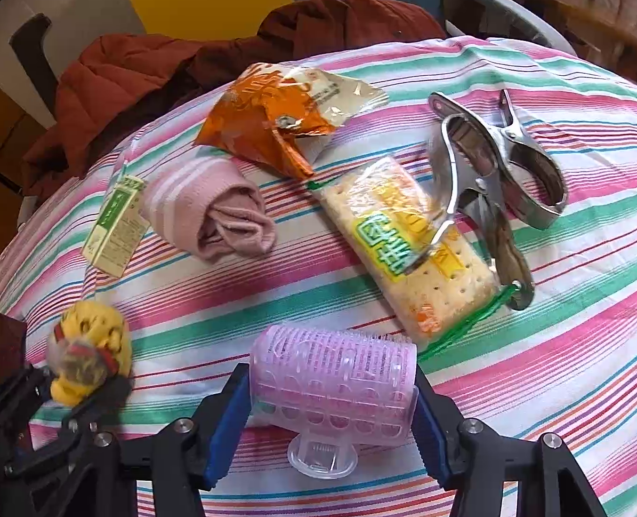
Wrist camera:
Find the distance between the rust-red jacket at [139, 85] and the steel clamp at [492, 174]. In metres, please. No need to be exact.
~0.38 metres
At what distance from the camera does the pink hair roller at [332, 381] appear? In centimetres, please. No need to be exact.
~10 centimetres
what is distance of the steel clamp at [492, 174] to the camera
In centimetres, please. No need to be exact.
~13 centimetres
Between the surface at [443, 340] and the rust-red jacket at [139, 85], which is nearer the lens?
the surface at [443, 340]
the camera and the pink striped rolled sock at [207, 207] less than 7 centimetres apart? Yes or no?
no
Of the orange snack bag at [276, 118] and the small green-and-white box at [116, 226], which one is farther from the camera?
the small green-and-white box
